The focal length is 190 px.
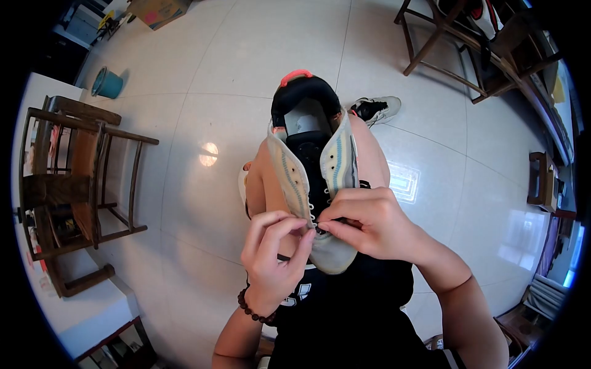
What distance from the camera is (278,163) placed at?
212 millimetres

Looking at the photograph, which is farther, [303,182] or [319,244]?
[319,244]

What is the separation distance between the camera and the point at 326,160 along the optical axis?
0.216 metres

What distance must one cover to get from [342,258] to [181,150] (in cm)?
93.1

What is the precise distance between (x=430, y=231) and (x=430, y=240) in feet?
2.378

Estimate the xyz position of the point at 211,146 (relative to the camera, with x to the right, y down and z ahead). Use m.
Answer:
(-0.421, -0.159, 0.818)

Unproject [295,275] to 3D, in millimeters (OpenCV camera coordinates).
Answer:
(-6, 123, 223)

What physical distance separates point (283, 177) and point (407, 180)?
0.738 metres

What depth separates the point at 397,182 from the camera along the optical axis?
762 millimetres

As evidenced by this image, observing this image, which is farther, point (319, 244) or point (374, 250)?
point (319, 244)

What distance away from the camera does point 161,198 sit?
855 mm

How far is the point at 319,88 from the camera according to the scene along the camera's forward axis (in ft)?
0.612

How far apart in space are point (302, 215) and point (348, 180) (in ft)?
0.243

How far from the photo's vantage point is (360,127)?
0.307m

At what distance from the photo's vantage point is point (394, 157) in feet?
2.482

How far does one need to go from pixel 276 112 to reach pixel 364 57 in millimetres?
846

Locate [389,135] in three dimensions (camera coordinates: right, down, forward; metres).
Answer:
(0.397, -0.199, 0.758)

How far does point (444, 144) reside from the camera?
0.741 m

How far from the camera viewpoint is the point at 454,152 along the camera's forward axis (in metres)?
0.738

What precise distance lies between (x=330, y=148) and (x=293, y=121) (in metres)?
0.085
